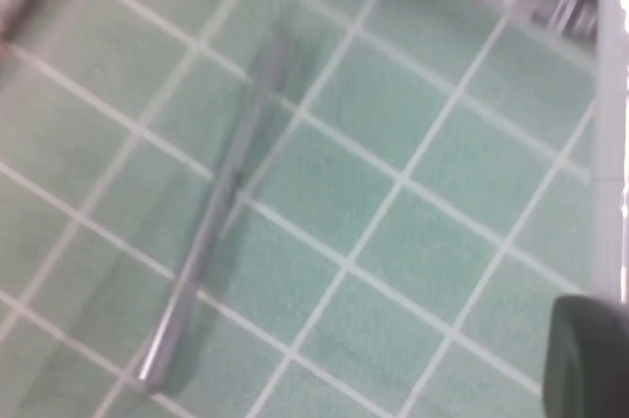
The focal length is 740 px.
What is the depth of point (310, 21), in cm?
29.3
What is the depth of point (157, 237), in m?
0.28
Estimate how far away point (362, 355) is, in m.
0.28
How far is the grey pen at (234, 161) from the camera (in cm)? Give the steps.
Actual span ≈ 14.6 cm
Opposite edges: (147, 389), (284, 32)
Span in the image = sqrt((284 - 147)^2 + (389 - 32)^2) = 382 px
Depth = focal length * actual span / span in the image = 740 * 14.6 / 382 = 28.3 cm
